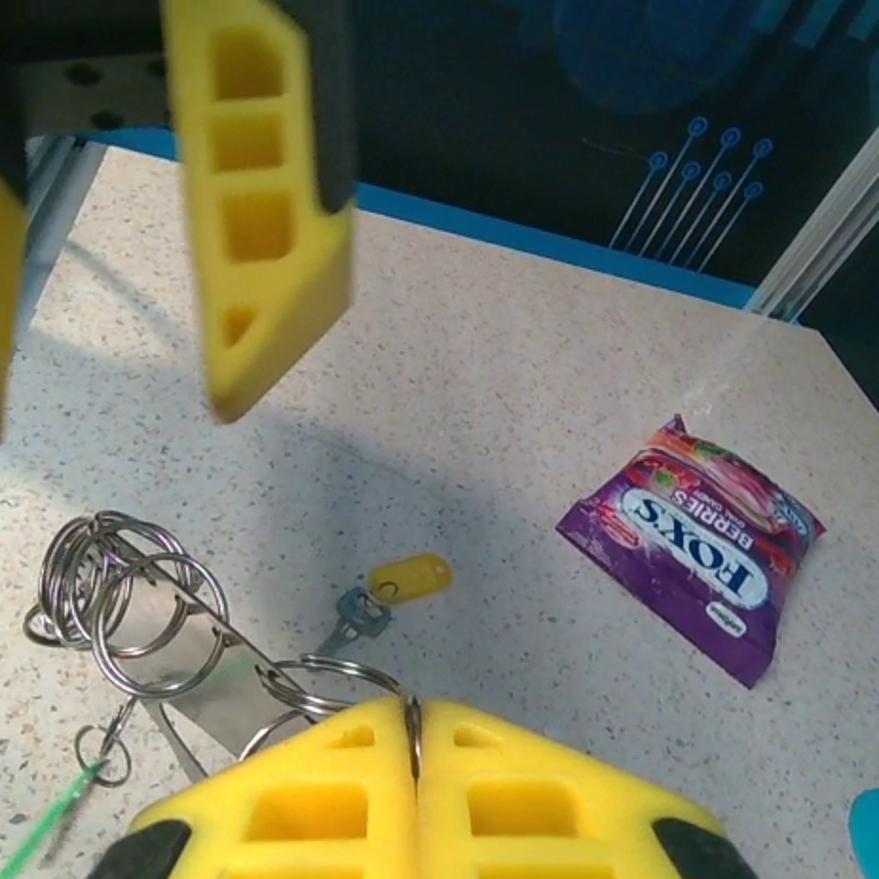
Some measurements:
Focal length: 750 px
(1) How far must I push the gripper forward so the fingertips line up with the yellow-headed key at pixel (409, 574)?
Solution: 248mm
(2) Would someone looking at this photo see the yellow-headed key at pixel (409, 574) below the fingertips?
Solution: no
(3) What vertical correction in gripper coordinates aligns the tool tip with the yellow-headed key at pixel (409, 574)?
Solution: down by 147mm
